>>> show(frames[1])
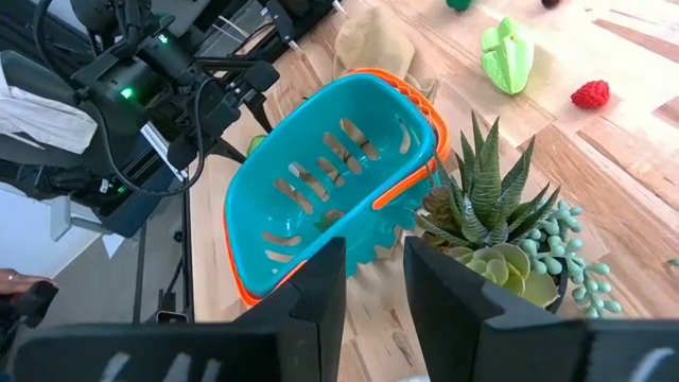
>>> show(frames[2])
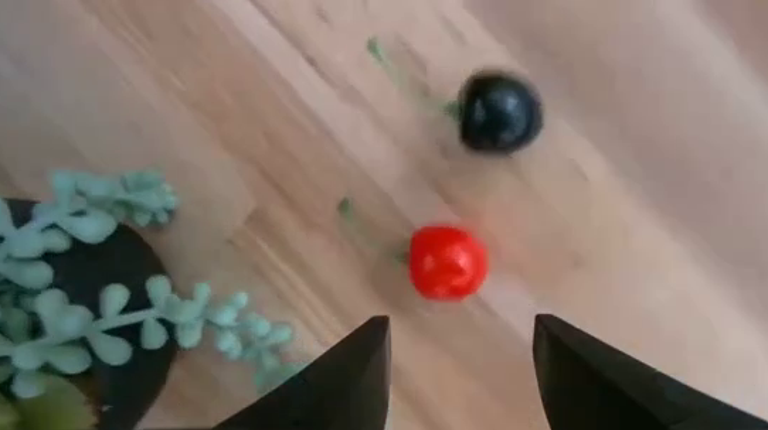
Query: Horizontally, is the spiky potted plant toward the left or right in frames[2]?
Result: left
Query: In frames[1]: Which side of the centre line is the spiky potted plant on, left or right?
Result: right
